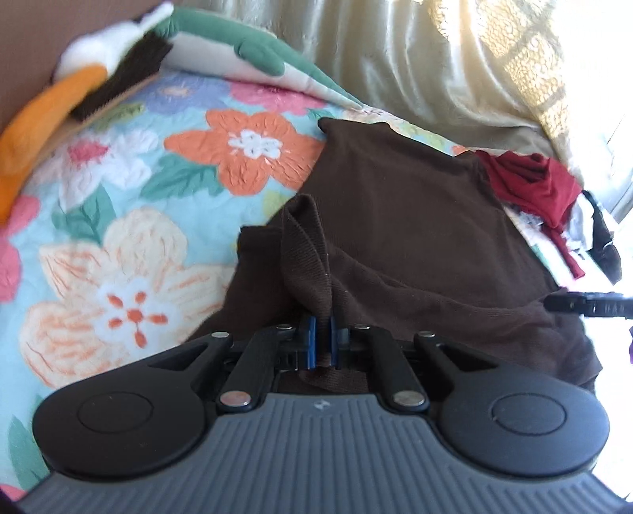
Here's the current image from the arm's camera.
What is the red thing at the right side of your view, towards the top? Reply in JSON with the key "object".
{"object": "crumpled red cloth"}

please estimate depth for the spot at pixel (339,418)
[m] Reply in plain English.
The estimated depth of the spot at pixel (339,418) from the camera is 0.055 metres.

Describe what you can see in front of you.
A black gripper is pinching a fold of dark brown fabric on a bright floral quilt, with plush toys at the upper left and a crumpled red cloth at the right.

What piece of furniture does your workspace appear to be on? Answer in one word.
Bed

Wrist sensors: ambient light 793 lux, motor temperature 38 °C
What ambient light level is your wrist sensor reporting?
The ambient light reading is 793 lux.

